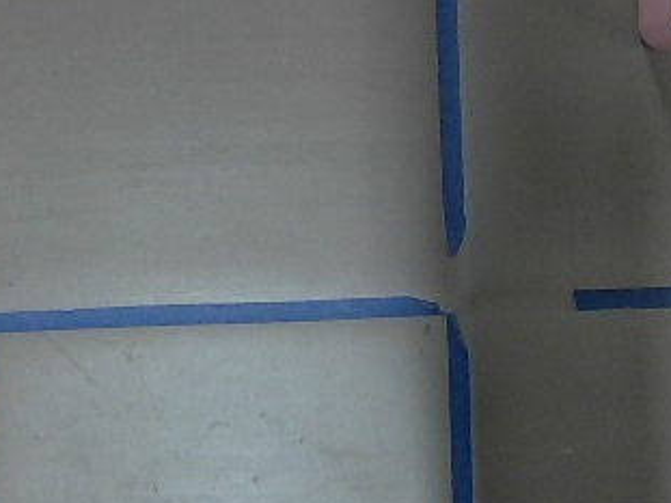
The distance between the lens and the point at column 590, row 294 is 47.3 cm.
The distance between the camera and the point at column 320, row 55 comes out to 47.1 cm.
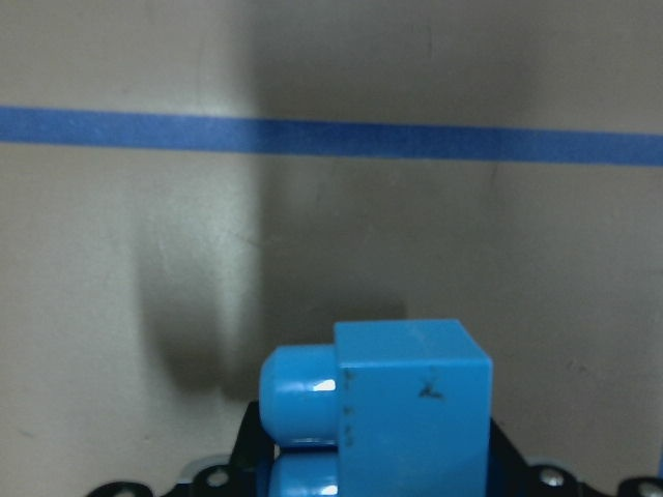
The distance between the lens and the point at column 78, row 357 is 14.8 cm.
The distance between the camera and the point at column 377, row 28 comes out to 13.7 cm.
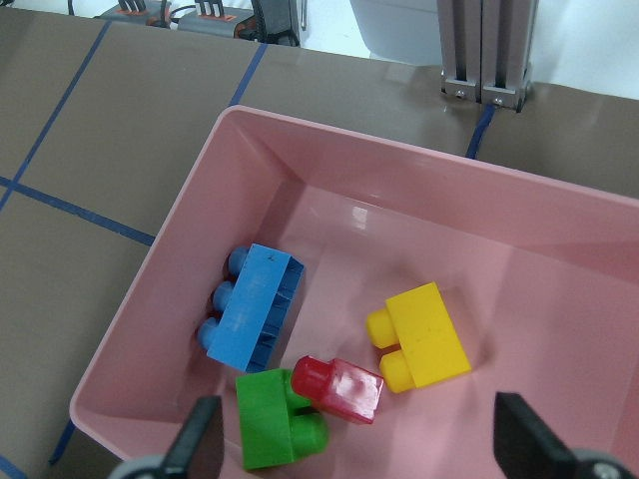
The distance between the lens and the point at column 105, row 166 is 50.6 cm.
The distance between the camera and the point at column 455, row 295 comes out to 34.7 cm.
